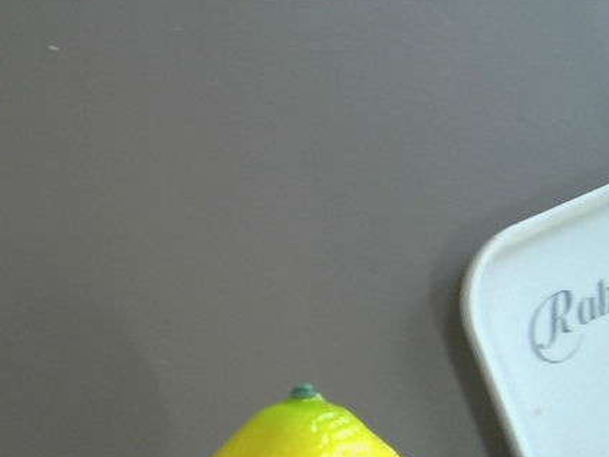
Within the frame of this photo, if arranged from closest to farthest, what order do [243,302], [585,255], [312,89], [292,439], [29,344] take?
[292,439], [29,344], [243,302], [312,89], [585,255]

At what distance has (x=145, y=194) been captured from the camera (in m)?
0.258

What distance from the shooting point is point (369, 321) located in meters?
0.275

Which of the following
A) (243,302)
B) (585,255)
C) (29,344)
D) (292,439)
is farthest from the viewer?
(585,255)

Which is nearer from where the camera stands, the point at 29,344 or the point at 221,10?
the point at 29,344

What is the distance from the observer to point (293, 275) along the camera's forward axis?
10.61 inches

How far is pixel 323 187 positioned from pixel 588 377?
142 millimetres

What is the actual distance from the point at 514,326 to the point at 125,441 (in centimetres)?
16.7

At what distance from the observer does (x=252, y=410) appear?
25.7cm

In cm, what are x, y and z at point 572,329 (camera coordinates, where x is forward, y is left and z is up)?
(29.8, -11.7, -4.4)

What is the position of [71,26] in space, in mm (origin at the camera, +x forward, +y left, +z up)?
(260, 92, 80)

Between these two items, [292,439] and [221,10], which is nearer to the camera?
[292,439]

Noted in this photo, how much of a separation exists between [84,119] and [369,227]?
12.3 centimetres

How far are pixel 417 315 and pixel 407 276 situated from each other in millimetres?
17

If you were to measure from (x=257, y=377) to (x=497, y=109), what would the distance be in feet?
0.524

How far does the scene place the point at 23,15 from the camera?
256mm

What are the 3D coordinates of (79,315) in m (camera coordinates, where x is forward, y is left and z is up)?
(0.245, 0.084, -0.033)

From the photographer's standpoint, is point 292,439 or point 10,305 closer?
point 292,439

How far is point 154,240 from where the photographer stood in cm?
25.7

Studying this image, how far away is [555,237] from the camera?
0.303 metres

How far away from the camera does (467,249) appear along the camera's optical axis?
29.1 cm

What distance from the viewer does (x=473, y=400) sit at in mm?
281

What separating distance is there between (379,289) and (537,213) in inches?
3.27
